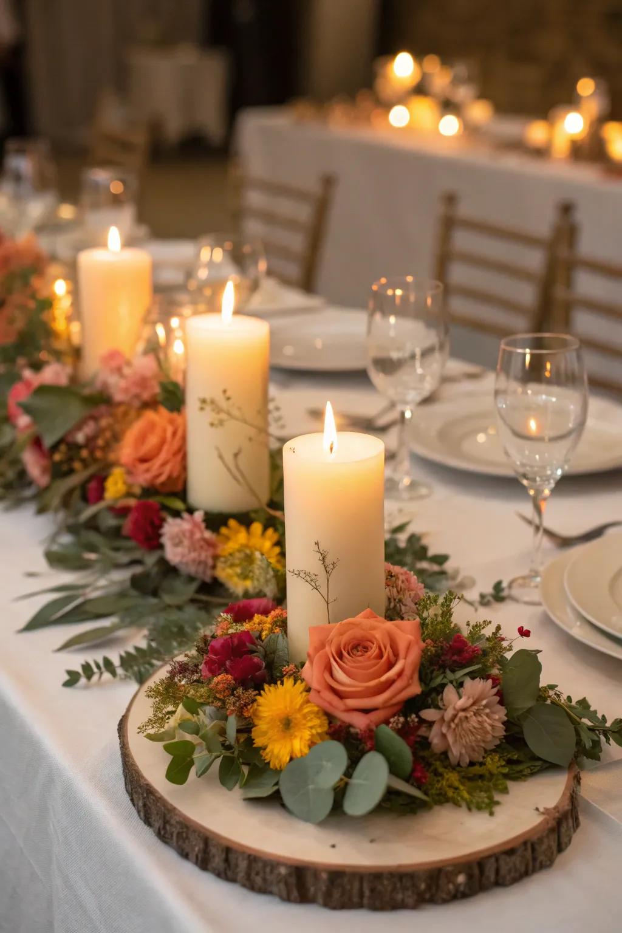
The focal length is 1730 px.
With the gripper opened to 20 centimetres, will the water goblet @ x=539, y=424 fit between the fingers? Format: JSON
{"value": true}
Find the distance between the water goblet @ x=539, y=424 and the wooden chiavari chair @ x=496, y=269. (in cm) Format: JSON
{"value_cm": 149.4}
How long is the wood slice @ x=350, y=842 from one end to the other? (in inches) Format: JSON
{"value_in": 10.7}
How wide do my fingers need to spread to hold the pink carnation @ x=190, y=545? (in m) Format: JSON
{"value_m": 0.060}
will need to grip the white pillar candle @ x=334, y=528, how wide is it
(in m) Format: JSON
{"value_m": 0.069}
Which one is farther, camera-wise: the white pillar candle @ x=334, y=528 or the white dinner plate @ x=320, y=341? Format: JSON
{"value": "white dinner plate"}
